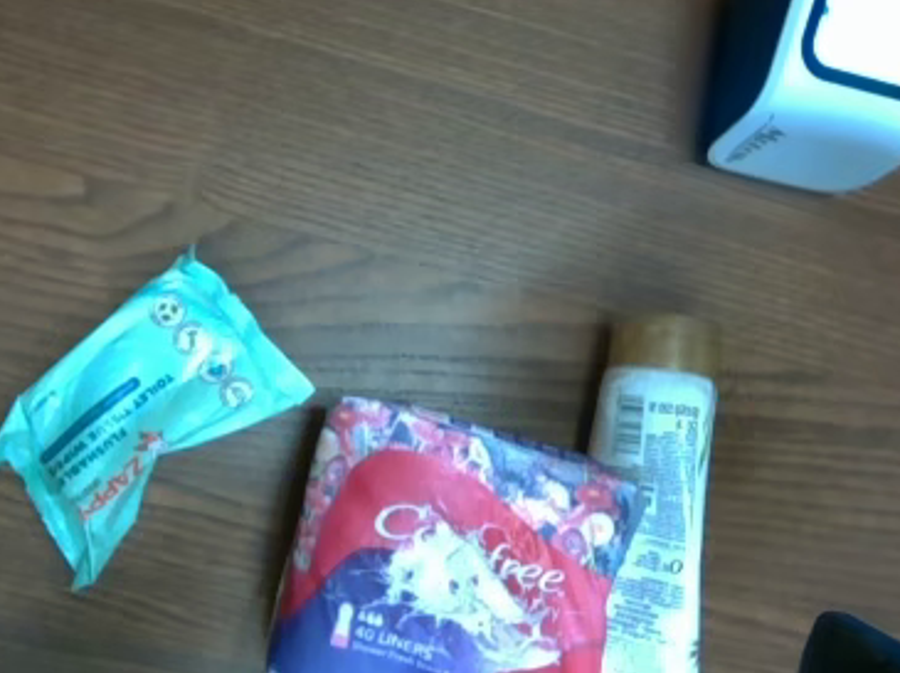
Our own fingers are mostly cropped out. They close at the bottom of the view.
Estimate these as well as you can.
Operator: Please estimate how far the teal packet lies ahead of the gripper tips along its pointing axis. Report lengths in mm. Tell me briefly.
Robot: Still 225 mm.
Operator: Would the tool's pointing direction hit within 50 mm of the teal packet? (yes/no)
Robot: No.
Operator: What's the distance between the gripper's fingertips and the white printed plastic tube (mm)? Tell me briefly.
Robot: Close to 278 mm.
